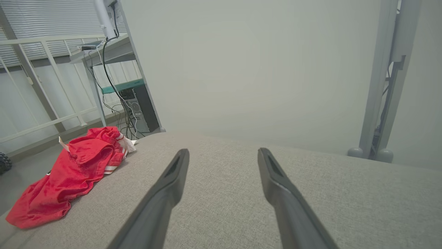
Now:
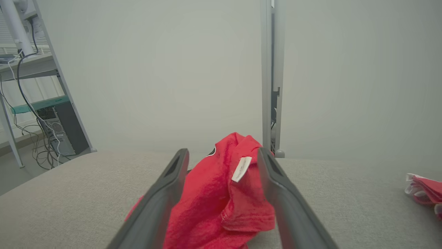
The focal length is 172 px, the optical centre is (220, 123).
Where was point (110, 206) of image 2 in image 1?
hidden
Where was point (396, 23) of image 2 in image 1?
out of view
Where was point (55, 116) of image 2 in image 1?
[134, 97]
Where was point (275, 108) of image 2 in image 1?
[392, 88]
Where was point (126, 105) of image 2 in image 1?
[192, 85]
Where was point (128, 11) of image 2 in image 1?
out of view
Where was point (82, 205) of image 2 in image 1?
[140, 196]
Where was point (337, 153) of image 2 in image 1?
out of view
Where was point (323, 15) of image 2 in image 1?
out of view
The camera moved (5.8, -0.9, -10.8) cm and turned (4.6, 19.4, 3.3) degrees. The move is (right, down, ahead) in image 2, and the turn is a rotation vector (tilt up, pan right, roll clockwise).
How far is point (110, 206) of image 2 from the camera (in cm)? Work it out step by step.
In image 1: hidden, so can't triangulate
Estimated depth ≈ 30.3 cm
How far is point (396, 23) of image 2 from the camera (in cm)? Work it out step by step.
In image 1: out of view, so can't triangulate
Estimated depth ≈ 46.8 cm
